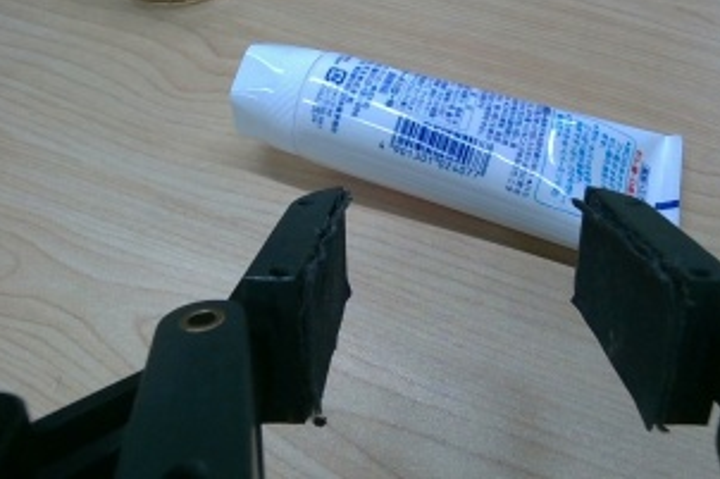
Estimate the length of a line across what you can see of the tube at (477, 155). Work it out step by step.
Actual span: about 15.6 cm
Opposite edges: (229, 94), (681, 206)
Span in the image = sqrt((681 - 229)^2 + (206 - 94)^2) = 466 px
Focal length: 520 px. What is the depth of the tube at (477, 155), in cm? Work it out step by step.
Depth = focal length * actual span / span in the image = 520 * 15.6 / 466 = 17.4 cm
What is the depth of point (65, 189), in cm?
19.6
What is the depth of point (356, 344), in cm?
15.7
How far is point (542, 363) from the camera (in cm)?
15.1
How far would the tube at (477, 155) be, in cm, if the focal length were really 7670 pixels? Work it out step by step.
Depth = focal length * actual span / span in the image = 7670 * 15.6 / 466 = 256.8 cm
